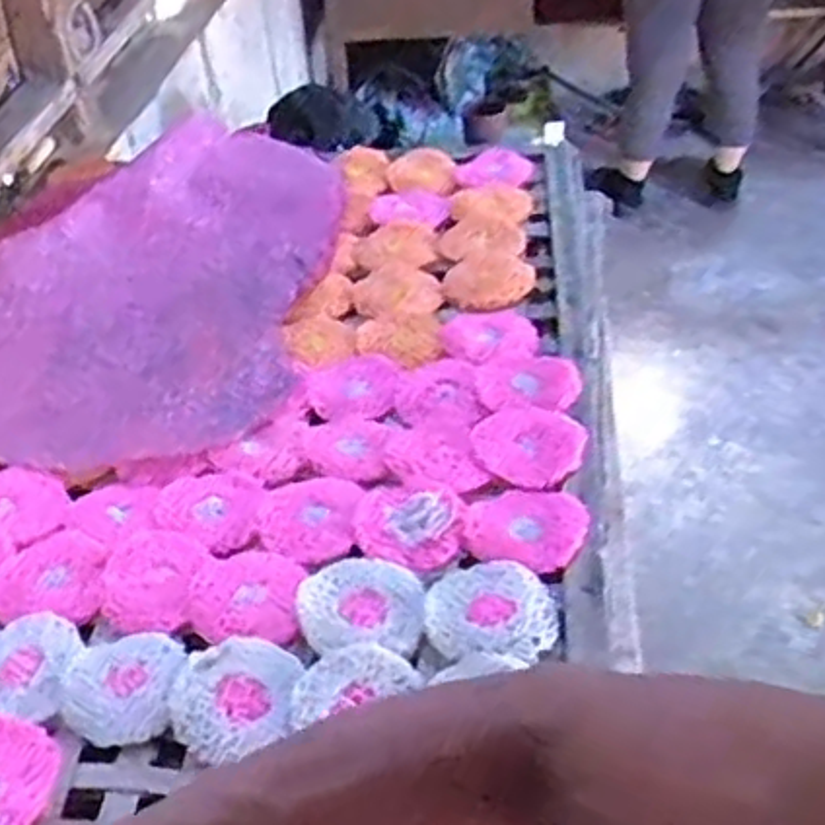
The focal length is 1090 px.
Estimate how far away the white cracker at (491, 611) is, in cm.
64.2
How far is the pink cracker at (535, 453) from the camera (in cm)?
75.9
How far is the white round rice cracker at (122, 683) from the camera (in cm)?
63.3
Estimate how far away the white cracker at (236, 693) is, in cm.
61.6
